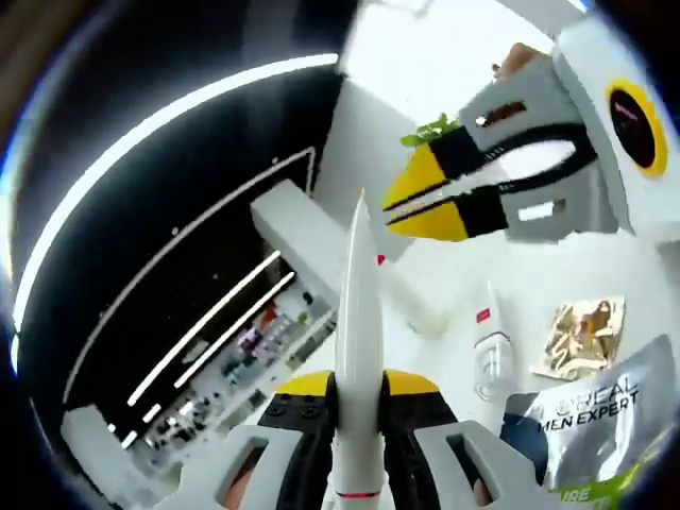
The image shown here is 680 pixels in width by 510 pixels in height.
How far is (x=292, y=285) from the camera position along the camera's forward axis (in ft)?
16.474

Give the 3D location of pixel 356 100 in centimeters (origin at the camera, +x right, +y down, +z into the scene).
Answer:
(6.9, -205.2, 219.0)

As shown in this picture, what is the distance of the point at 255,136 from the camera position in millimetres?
2135

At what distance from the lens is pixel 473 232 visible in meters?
0.096

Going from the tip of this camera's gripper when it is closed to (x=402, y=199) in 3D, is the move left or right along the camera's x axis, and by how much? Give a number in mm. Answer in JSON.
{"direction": "right", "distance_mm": 30}

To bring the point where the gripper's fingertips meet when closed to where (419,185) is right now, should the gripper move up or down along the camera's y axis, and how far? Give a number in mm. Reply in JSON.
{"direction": "up", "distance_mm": 92}

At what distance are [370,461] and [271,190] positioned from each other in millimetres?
3410

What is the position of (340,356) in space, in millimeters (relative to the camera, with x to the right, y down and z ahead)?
(-4, 38, 91)

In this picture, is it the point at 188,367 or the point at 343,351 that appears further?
the point at 188,367

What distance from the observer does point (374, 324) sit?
9.7 centimetres

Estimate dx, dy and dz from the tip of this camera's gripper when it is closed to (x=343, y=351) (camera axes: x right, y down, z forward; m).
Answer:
(0.000, -0.015, -0.033)

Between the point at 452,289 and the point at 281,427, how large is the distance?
35.8cm

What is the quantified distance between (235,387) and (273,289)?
8.158 feet

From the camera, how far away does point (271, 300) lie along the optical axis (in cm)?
483.0

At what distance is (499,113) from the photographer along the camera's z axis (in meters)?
0.065

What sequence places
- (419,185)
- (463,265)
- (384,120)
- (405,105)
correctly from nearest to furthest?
1. (419,185)
2. (463,265)
3. (405,105)
4. (384,120)

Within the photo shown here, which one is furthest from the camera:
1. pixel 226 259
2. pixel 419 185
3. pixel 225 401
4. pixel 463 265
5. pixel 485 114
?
pixel 225 401

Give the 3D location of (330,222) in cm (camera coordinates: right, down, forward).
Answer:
(-27.9, -64.8, 312.5)

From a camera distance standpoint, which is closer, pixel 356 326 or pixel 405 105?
pixel 356 326

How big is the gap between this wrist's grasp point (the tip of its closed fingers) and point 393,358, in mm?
240

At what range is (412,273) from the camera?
703 mm

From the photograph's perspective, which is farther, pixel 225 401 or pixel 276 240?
pixel 225 401

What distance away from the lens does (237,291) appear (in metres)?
4.347

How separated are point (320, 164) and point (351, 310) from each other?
3931 millimetres

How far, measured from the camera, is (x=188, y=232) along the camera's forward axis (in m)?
2.167

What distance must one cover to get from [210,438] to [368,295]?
276.5 centimetres

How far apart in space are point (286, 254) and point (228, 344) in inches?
111.61
